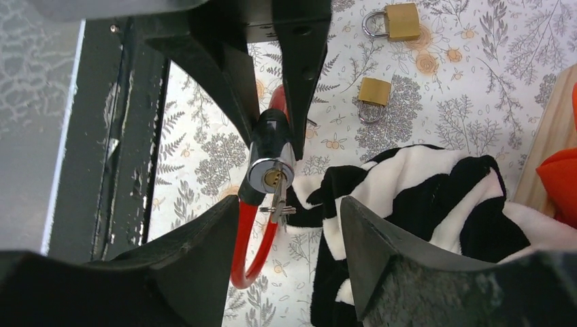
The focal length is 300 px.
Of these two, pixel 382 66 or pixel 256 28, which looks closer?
pixel 256 28

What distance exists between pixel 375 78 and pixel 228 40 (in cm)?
29.0

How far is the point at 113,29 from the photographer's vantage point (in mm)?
409

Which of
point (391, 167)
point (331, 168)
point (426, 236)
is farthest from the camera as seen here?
point (331, 168)

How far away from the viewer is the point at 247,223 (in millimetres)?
196

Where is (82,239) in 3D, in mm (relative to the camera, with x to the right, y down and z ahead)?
(-265, 92, 370)

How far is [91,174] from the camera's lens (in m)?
0.381

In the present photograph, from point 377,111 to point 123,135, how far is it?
33.8 cm

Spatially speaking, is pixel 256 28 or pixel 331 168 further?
pixel 331 168

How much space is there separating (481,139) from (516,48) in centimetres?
13.8

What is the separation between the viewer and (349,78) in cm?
39.1

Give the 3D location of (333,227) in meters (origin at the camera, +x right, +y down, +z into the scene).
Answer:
(0.046, 0.066, 0.321)

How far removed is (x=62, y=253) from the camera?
0.368 metres

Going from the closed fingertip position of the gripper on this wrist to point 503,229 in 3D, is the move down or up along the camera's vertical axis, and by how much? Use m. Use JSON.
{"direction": "down", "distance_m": 0.038}

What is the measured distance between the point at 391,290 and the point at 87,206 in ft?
1.370

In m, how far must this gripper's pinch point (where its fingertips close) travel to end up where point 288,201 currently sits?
0.209

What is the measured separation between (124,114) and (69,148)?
84 mm

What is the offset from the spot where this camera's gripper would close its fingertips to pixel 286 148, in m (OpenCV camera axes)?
(-0.002, -0.028, 0.009)

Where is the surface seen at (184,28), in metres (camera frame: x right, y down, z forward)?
(-0.039, -0.050, 0.106)

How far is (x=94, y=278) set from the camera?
0.144 feet

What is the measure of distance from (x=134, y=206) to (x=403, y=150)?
13.22 inches

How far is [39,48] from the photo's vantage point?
1.354 feet

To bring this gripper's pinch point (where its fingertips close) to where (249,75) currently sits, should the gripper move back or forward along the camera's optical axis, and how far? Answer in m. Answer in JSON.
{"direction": "forward", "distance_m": 0.035}

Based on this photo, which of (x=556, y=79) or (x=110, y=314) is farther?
(x=556, y=79)

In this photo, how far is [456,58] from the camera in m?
0.389

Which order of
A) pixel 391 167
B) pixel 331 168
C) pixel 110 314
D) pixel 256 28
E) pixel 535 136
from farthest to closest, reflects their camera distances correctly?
pixel 535 136, pixel 331 168, pixel 391 167, pixel 256 28, pixel 110 314

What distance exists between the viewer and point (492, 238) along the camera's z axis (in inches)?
10.07
